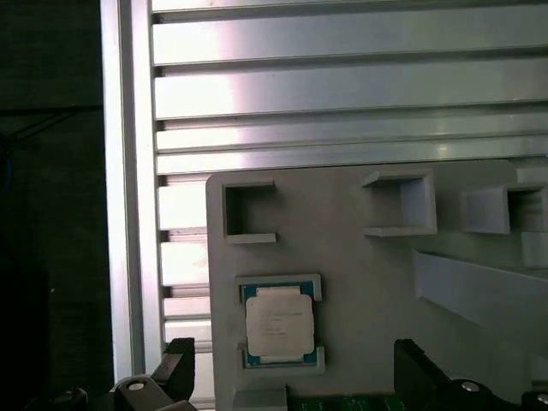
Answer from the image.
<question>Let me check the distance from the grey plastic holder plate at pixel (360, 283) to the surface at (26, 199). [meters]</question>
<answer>~1.205 meters</answer>
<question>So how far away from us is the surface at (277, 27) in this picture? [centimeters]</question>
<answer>~24.6 centimeters</answer>
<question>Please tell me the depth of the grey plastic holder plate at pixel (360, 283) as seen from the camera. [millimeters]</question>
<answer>~233 millimeters</answer>
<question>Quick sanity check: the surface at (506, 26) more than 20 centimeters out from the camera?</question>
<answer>Yes</answer>
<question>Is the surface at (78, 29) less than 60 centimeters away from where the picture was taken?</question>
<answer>No</answer>
